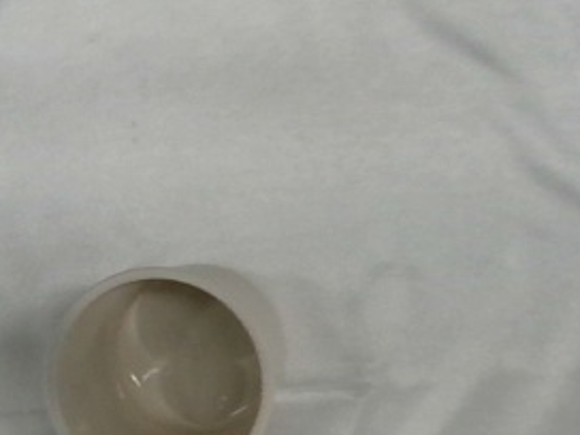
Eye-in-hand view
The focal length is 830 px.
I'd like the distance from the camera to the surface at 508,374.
Looks like 40.4cm.
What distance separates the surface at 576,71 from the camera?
I'd say 40.1cm.
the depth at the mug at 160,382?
About 41.6cm from the camera.
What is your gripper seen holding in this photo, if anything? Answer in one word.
Nothing
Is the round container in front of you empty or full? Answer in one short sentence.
It looks empty.
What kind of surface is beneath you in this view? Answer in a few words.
A wrinkled, pale grey-white cloth
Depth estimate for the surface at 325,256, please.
41.4cm, roughly.
